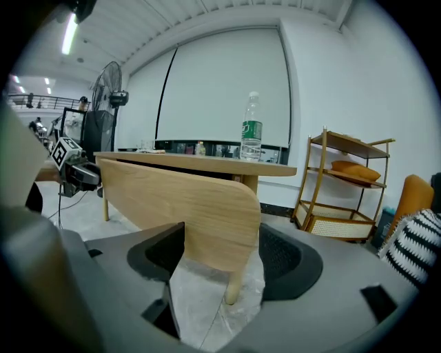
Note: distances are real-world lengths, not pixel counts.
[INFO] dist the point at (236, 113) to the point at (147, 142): 88.8 cm
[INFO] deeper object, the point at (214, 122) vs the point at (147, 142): The point at (214, 122)
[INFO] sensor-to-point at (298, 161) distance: 71.4 cm
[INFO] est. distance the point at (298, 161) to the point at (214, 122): 92.3 cm
